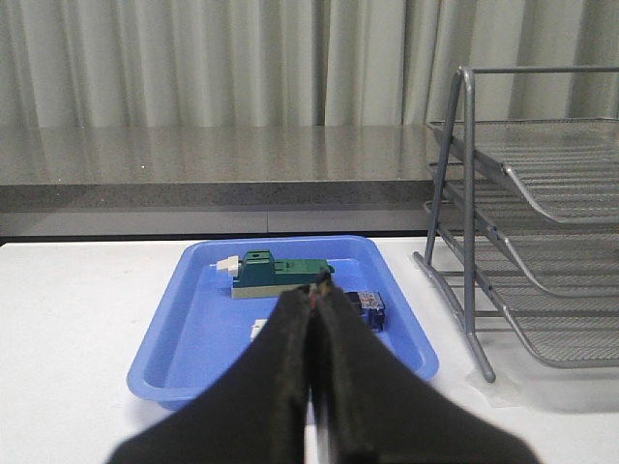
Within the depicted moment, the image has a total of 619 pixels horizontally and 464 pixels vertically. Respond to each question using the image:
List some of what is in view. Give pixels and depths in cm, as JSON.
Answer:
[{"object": "blue tray", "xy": [194, 320], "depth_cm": 51.8}]

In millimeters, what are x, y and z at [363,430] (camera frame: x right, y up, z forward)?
(7, -28, 62)

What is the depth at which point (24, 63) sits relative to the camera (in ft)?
4.05

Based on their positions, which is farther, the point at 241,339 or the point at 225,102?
the point at 225,102

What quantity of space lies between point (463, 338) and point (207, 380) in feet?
0.85

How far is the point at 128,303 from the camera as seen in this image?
565 millimetres

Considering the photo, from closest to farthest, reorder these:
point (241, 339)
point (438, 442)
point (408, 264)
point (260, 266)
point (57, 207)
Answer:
1. point (438, 442)
2. point (241, 339)
3. point (260, 266)
4. point (408, 264)
5. point (57, 207)

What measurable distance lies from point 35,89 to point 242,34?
55.2 centimetres

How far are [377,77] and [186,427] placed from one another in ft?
4.21

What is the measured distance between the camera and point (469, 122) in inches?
17.76

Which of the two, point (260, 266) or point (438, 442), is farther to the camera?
point (260, 266)

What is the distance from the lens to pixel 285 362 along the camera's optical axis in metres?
0.08

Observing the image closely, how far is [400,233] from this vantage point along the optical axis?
765 mm

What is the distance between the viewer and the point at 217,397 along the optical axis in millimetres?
73

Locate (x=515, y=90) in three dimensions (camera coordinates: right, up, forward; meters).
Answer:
(0.562, 0.329, 1.306)

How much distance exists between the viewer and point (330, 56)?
49.42 inches

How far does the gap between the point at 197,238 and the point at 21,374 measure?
0.35m

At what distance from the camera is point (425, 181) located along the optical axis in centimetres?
73.1
